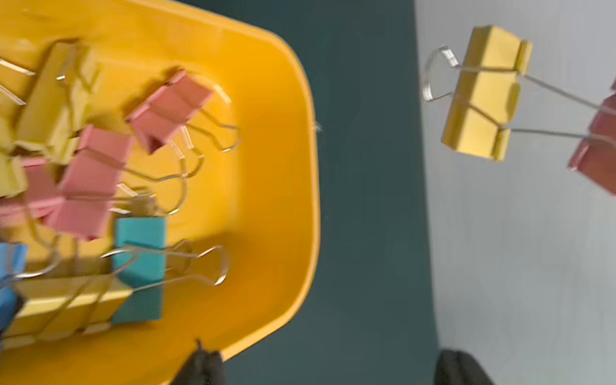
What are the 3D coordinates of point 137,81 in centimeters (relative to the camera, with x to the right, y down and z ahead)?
(-9.9, -6.2, 27.8)

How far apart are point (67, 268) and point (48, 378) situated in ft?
0.150

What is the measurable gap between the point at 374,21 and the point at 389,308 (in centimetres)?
32.1

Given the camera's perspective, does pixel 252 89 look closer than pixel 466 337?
Yes

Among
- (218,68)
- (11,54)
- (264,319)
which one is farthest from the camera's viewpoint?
(218,68)

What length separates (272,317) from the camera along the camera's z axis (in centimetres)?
29.1

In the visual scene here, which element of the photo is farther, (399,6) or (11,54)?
(399,6)

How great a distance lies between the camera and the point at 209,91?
0.299 metres

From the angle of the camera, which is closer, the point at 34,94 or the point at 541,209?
the point at 34,94

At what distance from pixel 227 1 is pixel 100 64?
122 mm

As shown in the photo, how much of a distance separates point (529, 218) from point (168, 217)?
1.851ft

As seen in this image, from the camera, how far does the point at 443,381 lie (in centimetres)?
9.6

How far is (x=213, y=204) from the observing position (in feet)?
1.093

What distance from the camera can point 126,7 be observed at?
0.205m

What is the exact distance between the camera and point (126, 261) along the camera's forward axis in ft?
0.867

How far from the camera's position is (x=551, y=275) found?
0.685m

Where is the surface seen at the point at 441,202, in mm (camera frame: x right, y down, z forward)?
(212, 10, 762)

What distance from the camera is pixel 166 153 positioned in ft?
0.972

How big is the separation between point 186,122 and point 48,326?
115 millimetres

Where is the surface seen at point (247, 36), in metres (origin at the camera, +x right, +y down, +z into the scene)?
(-0.035, -0.085, 0.267)

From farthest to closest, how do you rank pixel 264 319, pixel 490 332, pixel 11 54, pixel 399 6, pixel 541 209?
1. pixel 490 332
2. pixel 541 209
3. pixel 399 6
4. pixel 264 319
5. pixel 11 54

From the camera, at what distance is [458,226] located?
0.749m

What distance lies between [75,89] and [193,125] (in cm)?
9.3
